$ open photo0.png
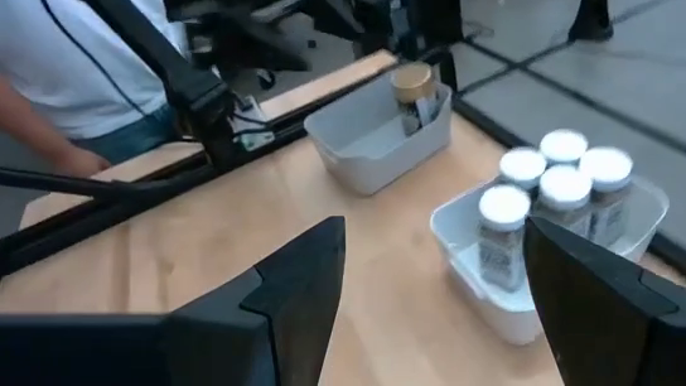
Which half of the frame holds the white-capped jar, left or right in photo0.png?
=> right
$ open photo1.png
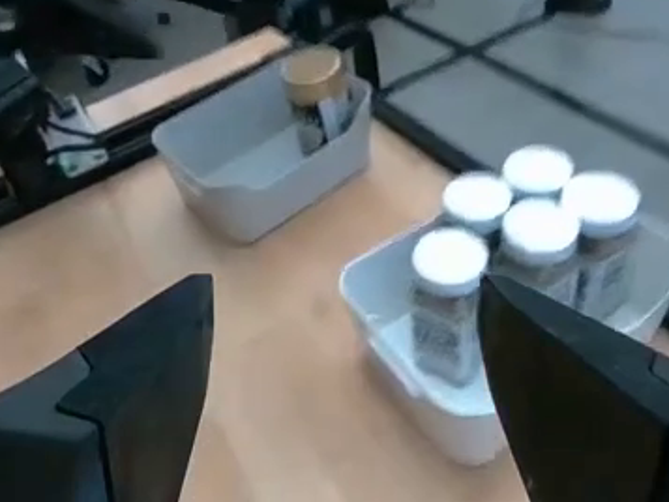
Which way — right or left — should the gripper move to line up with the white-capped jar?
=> right
